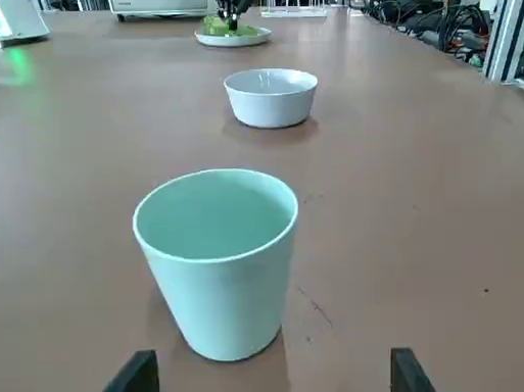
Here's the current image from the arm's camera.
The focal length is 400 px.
Prompt: What would you say the width of the cup at (212, 230) is, in centimetres? Number only.
Response: 6.8

Prompt: Which object lies further away from the lens, the bowl at (270, 99) or the cup at (212, 230)?
Response: bowl

Prompt: Can u tell how long the cup at (212, 230) is
Report lengths in centimetres. Number only.
Response: 9.9

